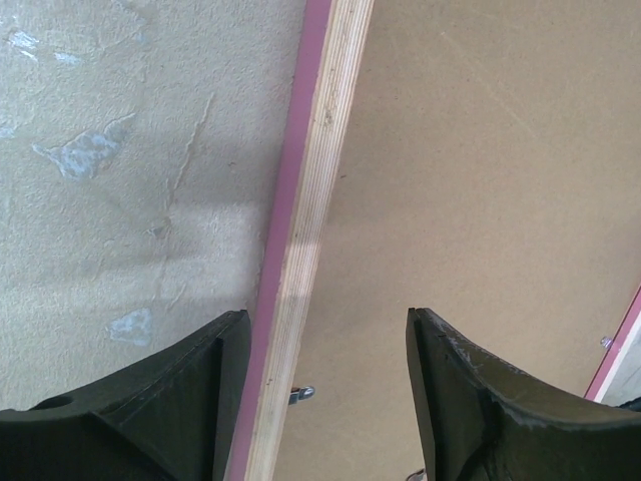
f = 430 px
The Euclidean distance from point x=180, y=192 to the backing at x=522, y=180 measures 18 centimeters.
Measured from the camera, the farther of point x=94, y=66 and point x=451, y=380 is point x=94, y=66.
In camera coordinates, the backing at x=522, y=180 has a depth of 23 centimeters.
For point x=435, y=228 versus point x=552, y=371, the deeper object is point x=552, y=371.
